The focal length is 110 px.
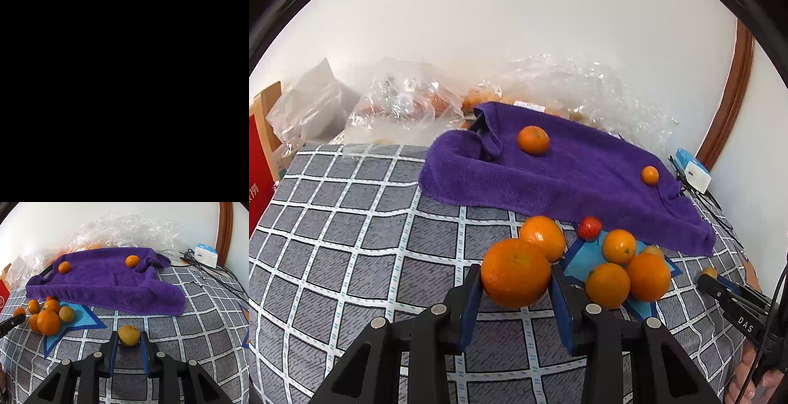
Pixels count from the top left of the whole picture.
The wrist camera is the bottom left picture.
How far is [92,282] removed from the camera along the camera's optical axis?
217mm

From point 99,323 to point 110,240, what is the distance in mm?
341

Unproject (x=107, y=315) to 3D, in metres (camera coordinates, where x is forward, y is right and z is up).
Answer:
(0.157, -0.026, -0.019)

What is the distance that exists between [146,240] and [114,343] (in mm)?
365

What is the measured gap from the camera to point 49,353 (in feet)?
0.375

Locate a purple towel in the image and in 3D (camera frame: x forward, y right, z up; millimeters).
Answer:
[101,281], at (214, -48, 45)

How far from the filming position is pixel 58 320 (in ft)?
0.445

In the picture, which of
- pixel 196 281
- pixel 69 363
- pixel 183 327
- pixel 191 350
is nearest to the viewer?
pixel 69 363

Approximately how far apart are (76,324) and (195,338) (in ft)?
0.562

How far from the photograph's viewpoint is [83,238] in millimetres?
358

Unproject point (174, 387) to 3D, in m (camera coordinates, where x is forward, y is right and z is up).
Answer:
(0.041, 0.028, -0.048)

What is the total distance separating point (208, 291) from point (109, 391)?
240mm

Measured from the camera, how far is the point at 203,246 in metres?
0.267

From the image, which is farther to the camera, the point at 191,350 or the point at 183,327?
the point at 183,327

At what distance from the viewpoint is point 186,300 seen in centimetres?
16.1

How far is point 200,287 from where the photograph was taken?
0.567 feet

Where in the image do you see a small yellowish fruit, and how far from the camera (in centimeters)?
(129,335), 10.6 centimeters

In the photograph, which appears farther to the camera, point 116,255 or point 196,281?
point 116,255

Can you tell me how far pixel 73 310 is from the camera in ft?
0.503
